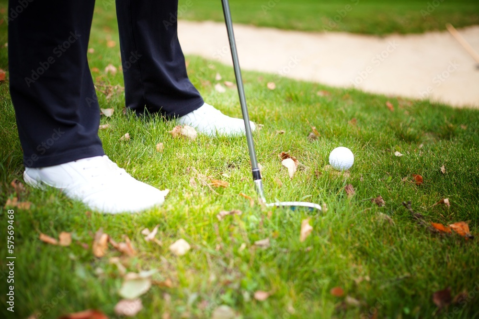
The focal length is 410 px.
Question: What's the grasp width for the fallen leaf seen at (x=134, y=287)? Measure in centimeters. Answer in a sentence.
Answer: The breadth of the fallen leaf seen at (x=134, y=287) is about 5.1 centimeters.

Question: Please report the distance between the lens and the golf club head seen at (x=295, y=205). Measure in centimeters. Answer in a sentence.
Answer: In this image, the depth of the golf club head seen at (x=295, y=205) is roughly 76.8 centimeters.

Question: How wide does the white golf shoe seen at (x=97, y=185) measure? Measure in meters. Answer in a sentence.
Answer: The width across the white golf shoe seen at (x=97, y=185) works out to 0.101 meters.

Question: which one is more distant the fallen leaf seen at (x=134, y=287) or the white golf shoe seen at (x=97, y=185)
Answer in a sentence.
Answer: Of the fallen leaf seen at (x=134, y=287) and the white golf shoe seen at (x=97, y=185), the more distant from the viewpoint is the white golf shoe.

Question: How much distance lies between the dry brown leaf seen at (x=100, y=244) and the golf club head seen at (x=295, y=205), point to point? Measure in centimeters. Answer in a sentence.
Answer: Going straight from the dry brown leaf seen at (x=100, y=244) to the golf club head seen at (x=295, y=205) covers 35.3 centimeters.

